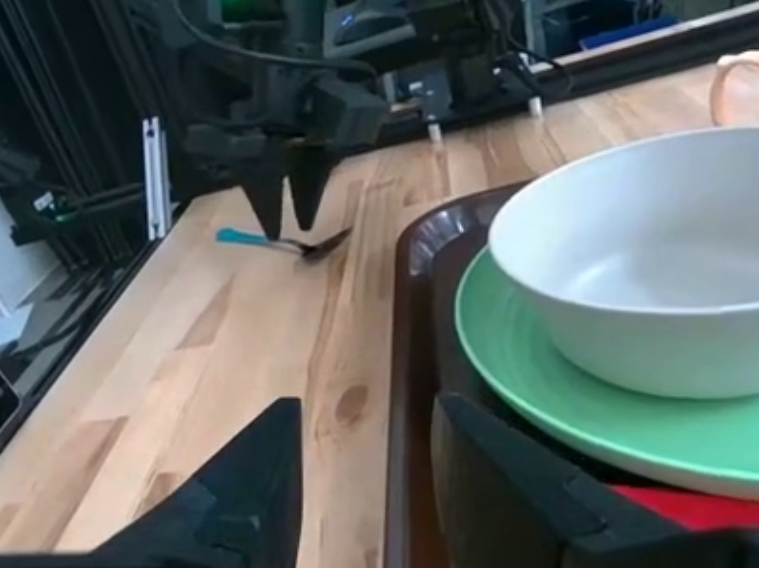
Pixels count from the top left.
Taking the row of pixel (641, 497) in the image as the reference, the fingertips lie above it.
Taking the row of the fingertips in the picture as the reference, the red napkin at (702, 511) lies below it.
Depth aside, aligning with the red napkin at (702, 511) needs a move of 12 centimeters right and 8 centimeters down.
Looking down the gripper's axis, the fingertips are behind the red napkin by 7 centimeters.
